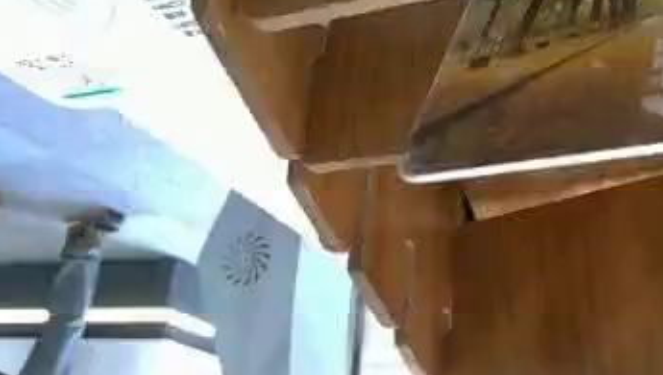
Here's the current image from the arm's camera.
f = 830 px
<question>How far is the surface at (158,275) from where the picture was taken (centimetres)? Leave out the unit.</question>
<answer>335.7</answer>
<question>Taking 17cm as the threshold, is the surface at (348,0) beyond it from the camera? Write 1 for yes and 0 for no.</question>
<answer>0</answer>
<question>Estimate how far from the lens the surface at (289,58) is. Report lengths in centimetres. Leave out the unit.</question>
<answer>14.8</answer>
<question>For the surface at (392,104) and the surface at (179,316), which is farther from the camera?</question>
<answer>surface at (179,316)</answer>
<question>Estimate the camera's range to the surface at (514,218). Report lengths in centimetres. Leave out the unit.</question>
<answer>20.2</answer>
